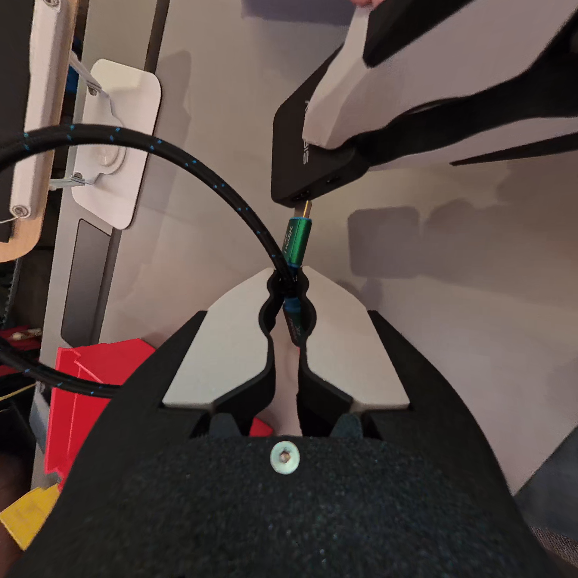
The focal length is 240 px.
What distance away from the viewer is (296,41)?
0.257m

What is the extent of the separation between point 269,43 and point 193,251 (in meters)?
0.256

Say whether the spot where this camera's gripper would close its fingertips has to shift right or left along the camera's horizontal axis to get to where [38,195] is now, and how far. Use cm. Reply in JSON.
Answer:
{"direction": "left", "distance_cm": 26.9}

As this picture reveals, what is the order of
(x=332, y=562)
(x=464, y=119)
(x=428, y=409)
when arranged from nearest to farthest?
(x=332, y=562)
(x=428, y=409)
(x=464, y=119)

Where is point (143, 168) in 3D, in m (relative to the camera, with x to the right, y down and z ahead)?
(-0.216, -0.178, 0.358)

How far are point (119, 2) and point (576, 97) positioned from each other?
562 mm

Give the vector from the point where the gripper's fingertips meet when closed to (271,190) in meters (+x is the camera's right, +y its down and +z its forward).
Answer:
(-0.009, -0.049, 0.001)

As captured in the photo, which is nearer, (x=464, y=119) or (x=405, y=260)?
(x=464, y=119)

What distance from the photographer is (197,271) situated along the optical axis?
34.0cm

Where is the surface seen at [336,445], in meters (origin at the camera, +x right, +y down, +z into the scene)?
(0.010, 0.033, 0.051)

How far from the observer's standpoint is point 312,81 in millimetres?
125

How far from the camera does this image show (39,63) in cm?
21.6

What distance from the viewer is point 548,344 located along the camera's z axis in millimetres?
198

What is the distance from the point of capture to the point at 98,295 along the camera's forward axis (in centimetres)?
43.6

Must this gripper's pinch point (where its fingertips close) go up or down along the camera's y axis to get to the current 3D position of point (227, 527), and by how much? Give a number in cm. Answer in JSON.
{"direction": "down", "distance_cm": 4.9}

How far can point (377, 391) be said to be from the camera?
65 mm

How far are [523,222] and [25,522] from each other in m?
1.014

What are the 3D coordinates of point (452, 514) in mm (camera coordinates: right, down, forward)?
(28, 39, 42)

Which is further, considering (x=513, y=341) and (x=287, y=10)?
(x=287, y=10)

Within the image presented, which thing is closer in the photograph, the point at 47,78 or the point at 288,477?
the point at 288,477

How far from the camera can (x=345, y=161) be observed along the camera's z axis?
0.104 m

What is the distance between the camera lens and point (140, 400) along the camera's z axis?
2.48 inches

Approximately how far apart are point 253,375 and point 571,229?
265mm

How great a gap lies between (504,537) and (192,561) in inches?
2.07

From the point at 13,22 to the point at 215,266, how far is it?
0.269 metres

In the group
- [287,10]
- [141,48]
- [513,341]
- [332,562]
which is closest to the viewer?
[332,562]

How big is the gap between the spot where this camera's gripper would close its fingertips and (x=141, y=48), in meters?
0.438
